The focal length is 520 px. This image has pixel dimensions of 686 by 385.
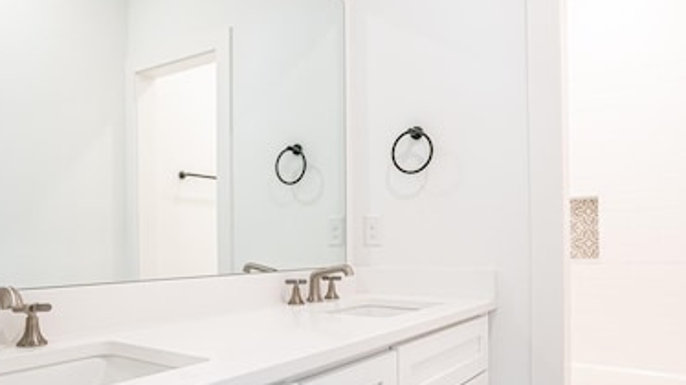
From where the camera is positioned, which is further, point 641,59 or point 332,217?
point 641,59

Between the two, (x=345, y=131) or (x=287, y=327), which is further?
(x=345, y=131)

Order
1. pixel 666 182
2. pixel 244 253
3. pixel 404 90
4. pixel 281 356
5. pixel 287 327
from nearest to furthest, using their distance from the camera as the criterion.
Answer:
pixel 281 356 → pixel 287 327 → pixel 244 253 → pixel 404 90 → pixel 666 182

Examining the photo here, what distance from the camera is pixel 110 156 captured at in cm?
121

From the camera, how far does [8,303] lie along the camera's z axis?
0.76 metres

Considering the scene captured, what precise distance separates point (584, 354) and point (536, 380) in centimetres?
171

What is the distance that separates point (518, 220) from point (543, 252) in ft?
0.41

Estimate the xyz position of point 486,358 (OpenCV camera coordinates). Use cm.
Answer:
(46, 54, 168)

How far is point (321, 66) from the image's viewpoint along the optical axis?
79.5 inches

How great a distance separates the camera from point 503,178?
5.74ft

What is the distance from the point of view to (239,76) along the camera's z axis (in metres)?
1.64

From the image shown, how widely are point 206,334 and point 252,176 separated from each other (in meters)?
0.69

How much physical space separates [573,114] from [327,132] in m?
1.94

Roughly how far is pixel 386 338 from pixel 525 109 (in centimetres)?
98

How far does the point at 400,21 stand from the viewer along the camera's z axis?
1994 millimetres

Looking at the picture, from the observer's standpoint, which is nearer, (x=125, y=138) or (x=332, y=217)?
(x=125, y=138)

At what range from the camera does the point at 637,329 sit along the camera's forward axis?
9.80 ft

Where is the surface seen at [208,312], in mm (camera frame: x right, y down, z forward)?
(-376, 335, 1398)

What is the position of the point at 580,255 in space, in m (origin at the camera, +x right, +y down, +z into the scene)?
(1.38, 0.38, 3.17)

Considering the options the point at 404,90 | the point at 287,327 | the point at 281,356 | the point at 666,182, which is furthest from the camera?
the point at 666,182

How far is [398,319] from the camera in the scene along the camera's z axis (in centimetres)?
128

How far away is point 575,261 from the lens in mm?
3183

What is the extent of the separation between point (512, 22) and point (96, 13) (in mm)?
1255
